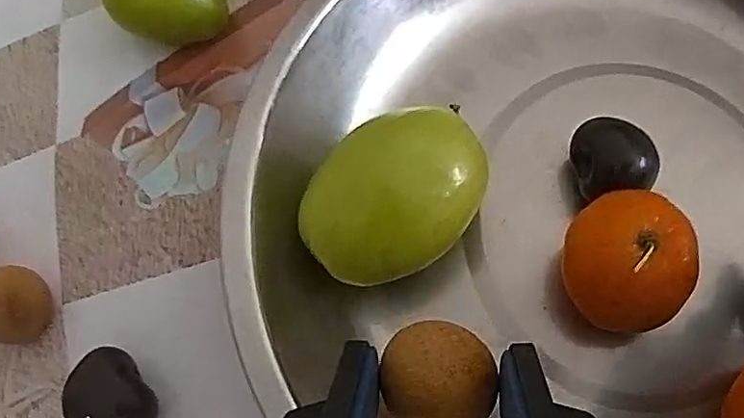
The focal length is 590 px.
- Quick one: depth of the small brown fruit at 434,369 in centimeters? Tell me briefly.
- The camera is 11.5 centimetres from the small brown fruit at 434,369.
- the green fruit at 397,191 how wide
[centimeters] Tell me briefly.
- 5.0 centimetres wide.
